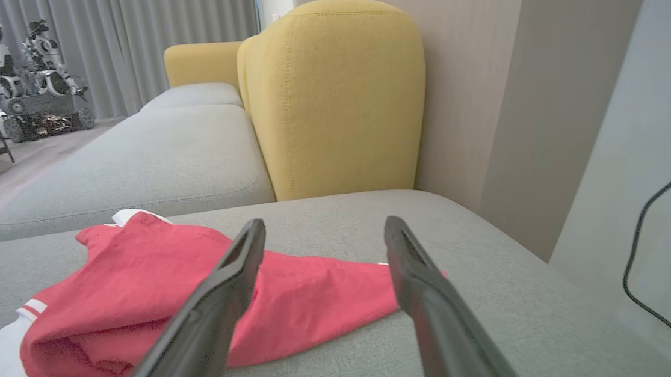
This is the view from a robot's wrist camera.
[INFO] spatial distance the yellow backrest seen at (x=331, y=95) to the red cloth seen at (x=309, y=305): 16 in
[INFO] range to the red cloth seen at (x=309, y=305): 10 in
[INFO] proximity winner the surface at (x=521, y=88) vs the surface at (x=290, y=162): the surface at (x=521, y=88)
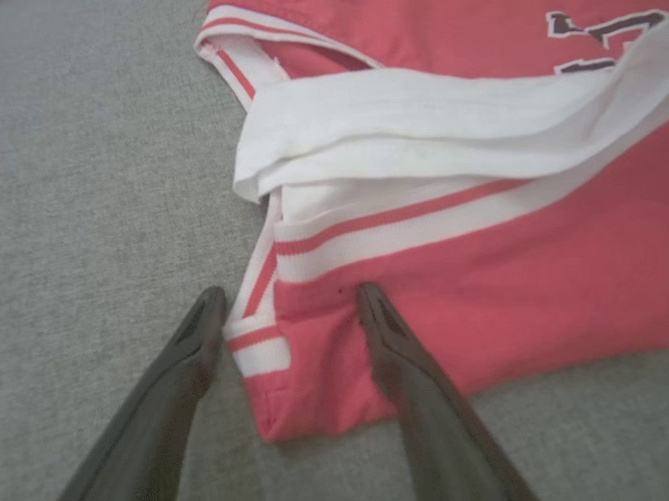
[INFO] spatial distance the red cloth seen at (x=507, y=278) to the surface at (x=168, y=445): 4 in
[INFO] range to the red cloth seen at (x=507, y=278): 4 in
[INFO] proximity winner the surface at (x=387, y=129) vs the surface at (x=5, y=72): the surface at (x=387, y=129)
